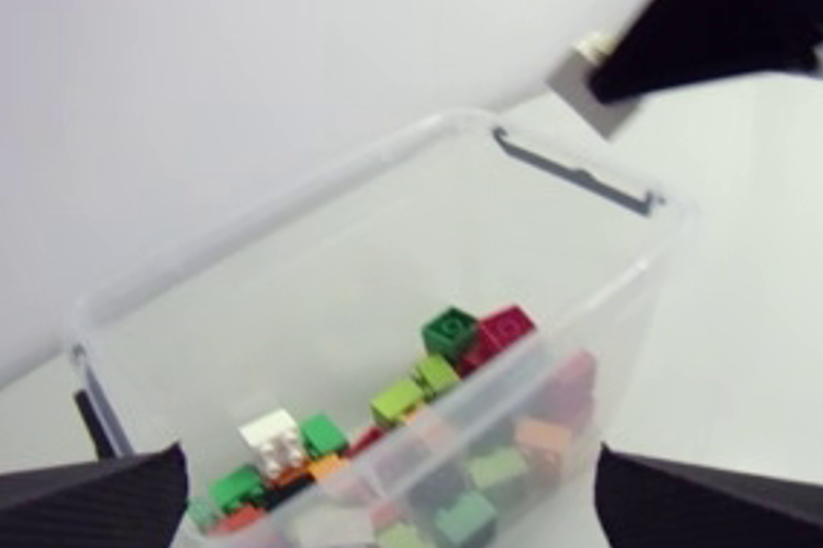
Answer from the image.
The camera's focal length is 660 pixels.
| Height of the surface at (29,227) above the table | 4.8 inches |
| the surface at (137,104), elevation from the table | 7.0 inches |
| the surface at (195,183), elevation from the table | 3.2 inches |
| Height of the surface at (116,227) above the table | 3.2 inches |
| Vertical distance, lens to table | 13.8 inches |
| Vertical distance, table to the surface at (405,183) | 5.8 inches |
